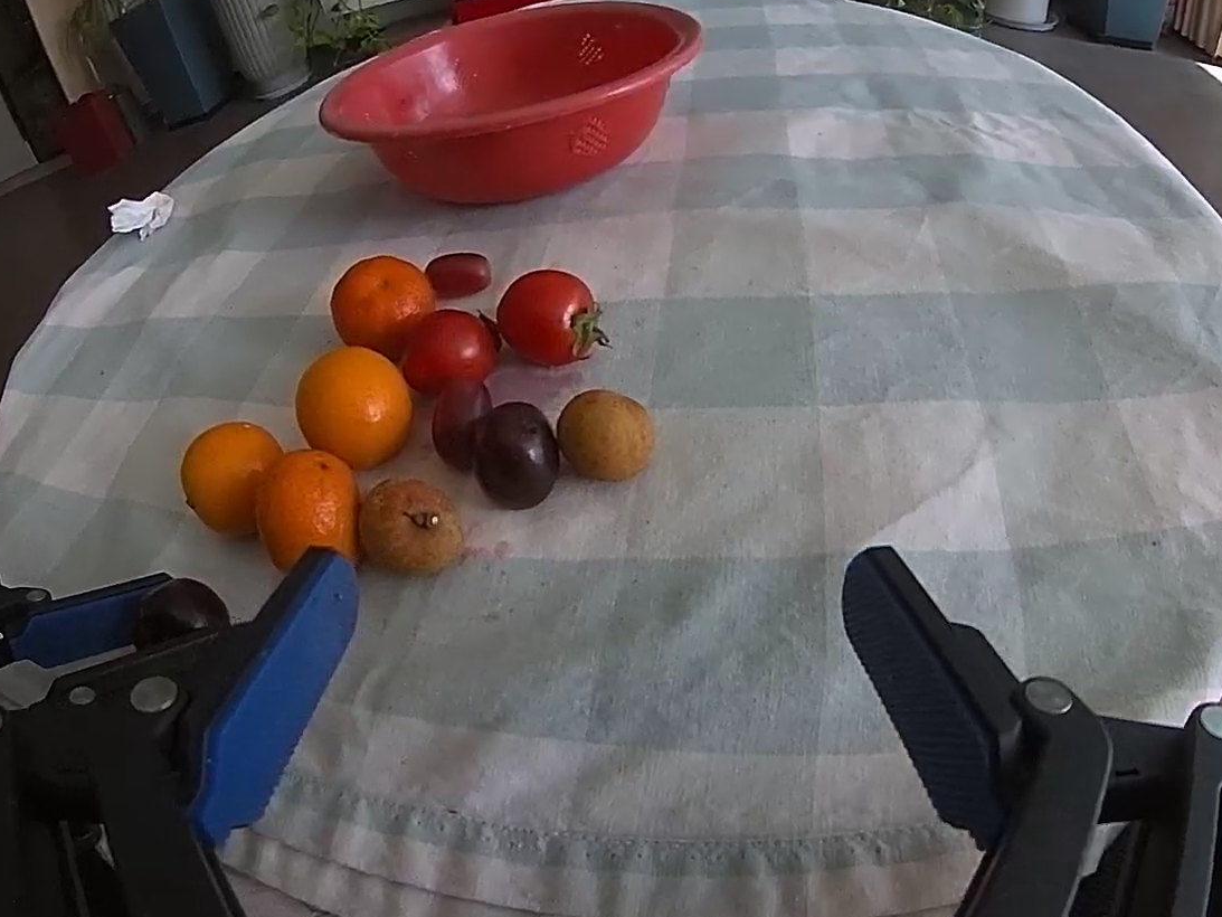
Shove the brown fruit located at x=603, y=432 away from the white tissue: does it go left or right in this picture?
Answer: right
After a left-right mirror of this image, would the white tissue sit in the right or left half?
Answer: right
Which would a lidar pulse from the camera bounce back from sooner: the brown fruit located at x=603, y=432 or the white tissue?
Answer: the brown fruit
